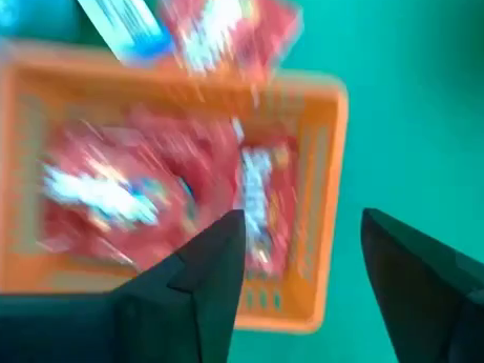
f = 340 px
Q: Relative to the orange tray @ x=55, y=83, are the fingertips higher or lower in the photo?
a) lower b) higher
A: a) lower
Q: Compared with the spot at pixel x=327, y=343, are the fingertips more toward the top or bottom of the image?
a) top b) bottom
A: a) top
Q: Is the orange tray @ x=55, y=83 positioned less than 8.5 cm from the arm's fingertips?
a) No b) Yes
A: a) No
